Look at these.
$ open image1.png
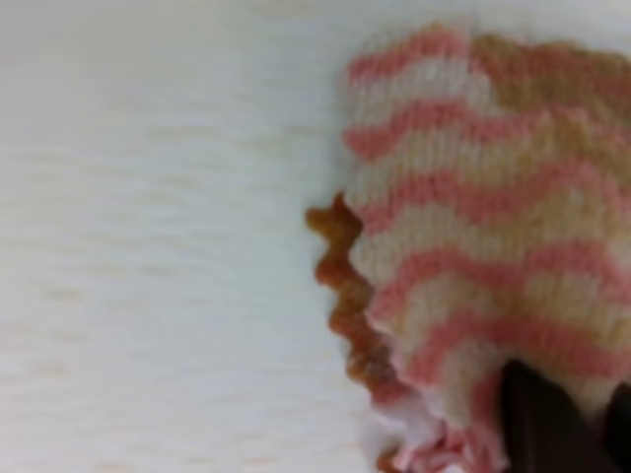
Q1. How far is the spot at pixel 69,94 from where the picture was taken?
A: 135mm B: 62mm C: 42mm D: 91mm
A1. D

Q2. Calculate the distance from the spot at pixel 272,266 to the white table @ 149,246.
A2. 21mm.

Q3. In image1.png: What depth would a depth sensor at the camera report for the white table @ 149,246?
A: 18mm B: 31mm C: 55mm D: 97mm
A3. D

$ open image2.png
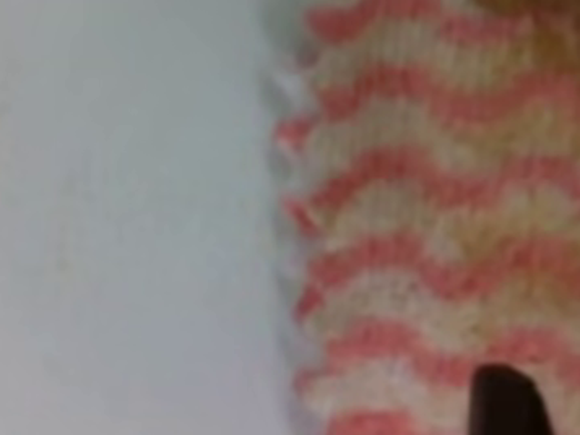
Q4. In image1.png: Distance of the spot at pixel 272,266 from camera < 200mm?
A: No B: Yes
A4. B

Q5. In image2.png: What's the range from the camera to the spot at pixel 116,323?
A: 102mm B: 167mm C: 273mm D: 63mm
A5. B

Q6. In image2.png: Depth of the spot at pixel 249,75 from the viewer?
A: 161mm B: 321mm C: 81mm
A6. A

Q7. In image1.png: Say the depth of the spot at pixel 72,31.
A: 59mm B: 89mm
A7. B

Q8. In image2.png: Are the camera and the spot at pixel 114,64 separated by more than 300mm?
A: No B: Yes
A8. A

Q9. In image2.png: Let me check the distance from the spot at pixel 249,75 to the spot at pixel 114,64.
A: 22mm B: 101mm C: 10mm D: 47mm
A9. A

